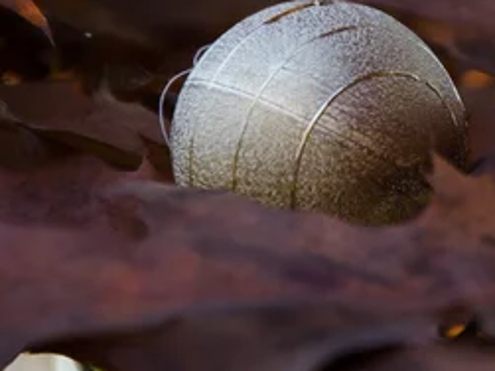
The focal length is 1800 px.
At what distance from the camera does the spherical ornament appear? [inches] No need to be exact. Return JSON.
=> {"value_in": 15}
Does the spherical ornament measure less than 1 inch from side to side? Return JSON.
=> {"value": false}
